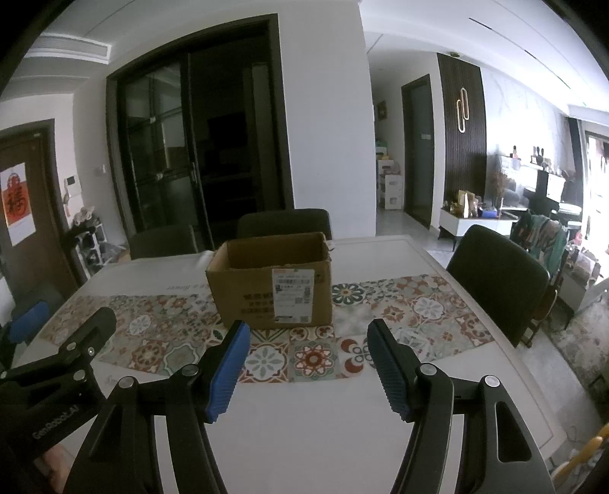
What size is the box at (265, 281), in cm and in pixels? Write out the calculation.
True size ≈ 22.9 cm
Endpoints: (209, 285), (330, 278)
Apparent size = √((330 - 209)² + (285 - 278)²) = 121 px
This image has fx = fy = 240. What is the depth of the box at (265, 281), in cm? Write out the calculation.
Distance from the camera = focal length × true size / apparent size = 240 × 22.9 / 121 = 45.4 cm
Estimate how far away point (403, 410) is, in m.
0.067
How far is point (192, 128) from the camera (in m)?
1.435
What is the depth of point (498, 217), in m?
2.059
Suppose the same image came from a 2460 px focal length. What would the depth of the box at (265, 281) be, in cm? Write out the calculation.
Distance from the camera = focal length × true size / apparent size = 2460 × 22.9 / 121 = 465.6 cm
